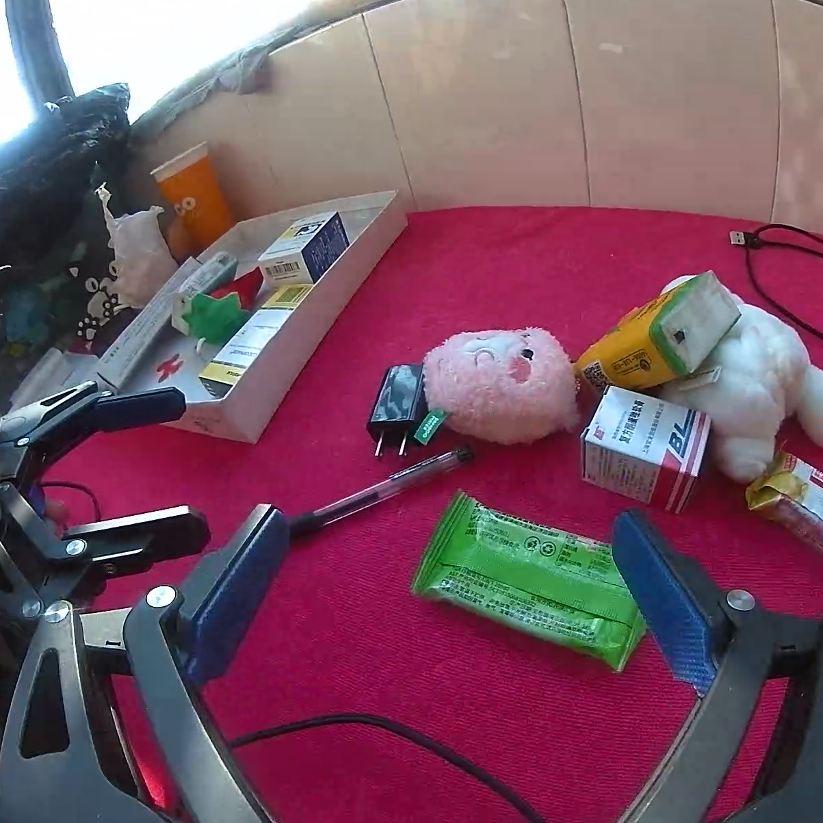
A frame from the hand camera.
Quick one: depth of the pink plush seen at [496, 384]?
Around 18.2cm

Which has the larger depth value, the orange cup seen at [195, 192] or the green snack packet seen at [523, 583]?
The orange cup

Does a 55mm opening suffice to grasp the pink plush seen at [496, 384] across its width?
No

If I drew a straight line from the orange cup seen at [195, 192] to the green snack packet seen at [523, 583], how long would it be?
Around 57.6cm

